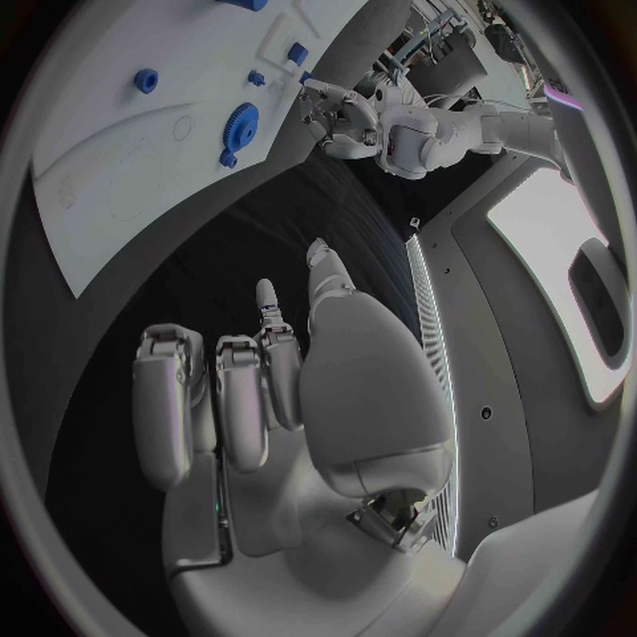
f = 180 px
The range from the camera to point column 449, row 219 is 2.09 meters.
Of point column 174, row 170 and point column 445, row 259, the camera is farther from point column 445, row 259.
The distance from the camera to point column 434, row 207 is 2.36 meters.
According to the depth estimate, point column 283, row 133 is 0.34 meters from the camera.
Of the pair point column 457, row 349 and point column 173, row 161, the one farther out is point column 457, row 349.
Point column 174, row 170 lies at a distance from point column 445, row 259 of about 2.58 meters.
